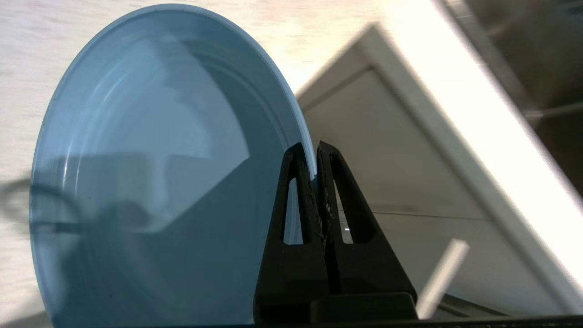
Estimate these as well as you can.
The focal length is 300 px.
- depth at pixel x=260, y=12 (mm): 298
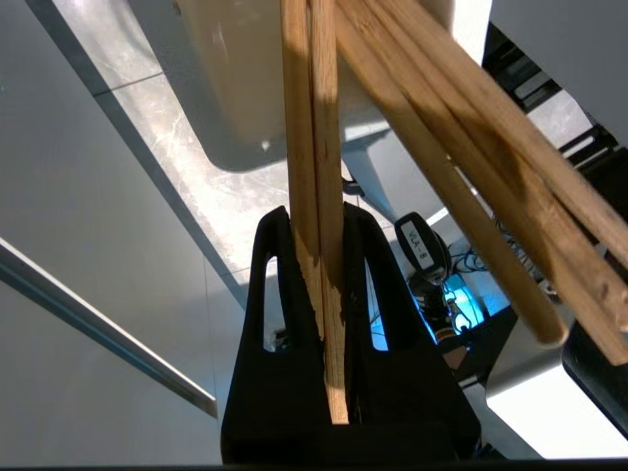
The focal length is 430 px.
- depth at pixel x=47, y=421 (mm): 337
